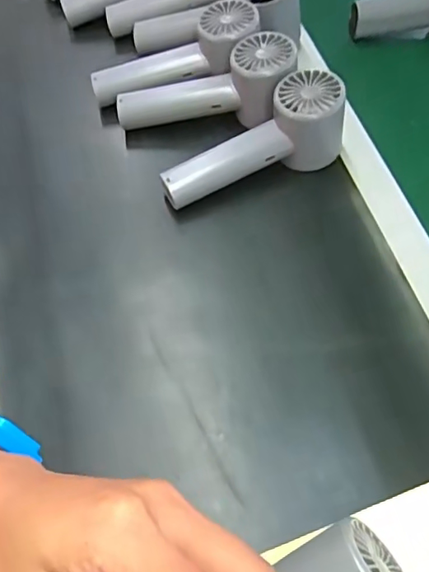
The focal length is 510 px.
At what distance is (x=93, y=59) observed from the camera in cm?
56.8

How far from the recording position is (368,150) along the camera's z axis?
462 millimetres

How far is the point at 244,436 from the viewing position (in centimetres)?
32.6

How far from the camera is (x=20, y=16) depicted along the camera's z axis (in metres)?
0.61

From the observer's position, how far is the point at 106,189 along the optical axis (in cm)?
46.6

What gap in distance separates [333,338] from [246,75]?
230mm

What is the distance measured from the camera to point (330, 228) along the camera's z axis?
0.41m

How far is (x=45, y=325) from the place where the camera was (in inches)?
15.06

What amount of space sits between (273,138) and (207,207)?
7.5 cm

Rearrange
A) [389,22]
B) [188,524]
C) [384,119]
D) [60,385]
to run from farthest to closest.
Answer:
[384,119] > [389,22] > [60,385] > [188,524]

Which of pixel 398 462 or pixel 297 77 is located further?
pixel 297 77

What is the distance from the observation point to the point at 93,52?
571mm

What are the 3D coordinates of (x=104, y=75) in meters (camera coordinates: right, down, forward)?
(-0.102, -0.193, 0.501)

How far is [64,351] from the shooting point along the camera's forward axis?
0.37 meters

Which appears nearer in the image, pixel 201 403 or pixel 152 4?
pixel 201 403

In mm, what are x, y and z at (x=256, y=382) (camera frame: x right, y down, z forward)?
(29, 66, 345)

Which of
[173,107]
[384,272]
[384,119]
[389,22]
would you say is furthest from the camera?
[384,119]

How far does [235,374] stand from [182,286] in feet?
0.28

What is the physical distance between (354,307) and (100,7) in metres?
0.42

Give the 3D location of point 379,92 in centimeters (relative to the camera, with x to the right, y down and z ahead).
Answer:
(18.7, -21.7, 61.1)

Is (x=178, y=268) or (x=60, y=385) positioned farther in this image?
(x=178, y=268)

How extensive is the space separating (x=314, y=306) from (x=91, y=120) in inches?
11.17

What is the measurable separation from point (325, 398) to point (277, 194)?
18.3 cm
